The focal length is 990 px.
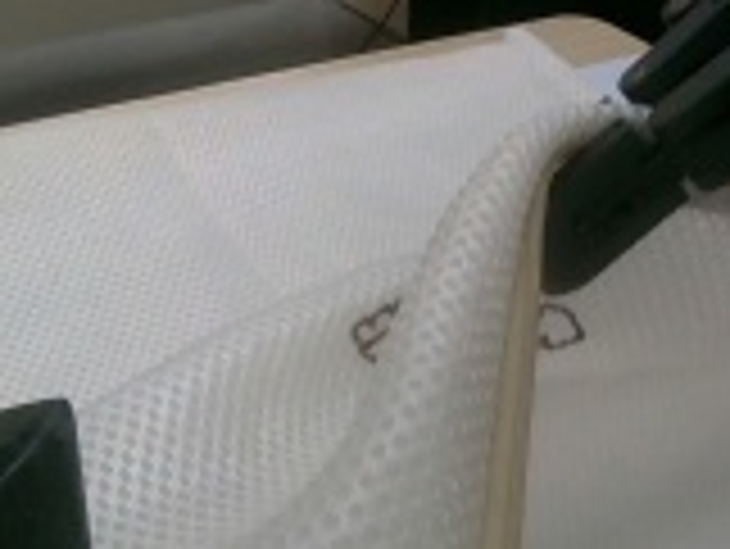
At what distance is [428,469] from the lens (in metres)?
0.158

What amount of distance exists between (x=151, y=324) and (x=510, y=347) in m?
0.193

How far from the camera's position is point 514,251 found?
18.7 cm

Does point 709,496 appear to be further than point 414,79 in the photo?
No

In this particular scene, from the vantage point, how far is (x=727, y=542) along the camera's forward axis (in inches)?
10.29

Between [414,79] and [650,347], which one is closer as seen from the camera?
[650,347]

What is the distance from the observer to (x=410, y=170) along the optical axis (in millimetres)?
424

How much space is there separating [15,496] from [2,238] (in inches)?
12.41

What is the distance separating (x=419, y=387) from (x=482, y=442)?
0.56 inches

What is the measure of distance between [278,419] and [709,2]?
0.509 feet

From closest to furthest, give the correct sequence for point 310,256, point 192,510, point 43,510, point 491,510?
point 43,510
point 491,510
point 192,510
point 310,256

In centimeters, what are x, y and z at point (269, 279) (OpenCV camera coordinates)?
(-3.4, 0.2, 36.4)

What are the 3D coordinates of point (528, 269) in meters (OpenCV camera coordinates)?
(0.032, -0.001, 0.188)

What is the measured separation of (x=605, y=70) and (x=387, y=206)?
183 millimetres

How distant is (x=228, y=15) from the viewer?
1.674 m

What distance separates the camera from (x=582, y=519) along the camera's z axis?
0.881 feet

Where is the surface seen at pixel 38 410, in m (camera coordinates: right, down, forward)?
(-0.029, 0.012, 0.090)

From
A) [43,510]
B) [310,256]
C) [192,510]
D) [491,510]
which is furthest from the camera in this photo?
[310,256]

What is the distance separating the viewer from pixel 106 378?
0.319 metres

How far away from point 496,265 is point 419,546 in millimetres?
57

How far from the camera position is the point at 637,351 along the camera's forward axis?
325mm

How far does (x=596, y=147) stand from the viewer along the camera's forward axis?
0.209m

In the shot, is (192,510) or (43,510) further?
(192,510)
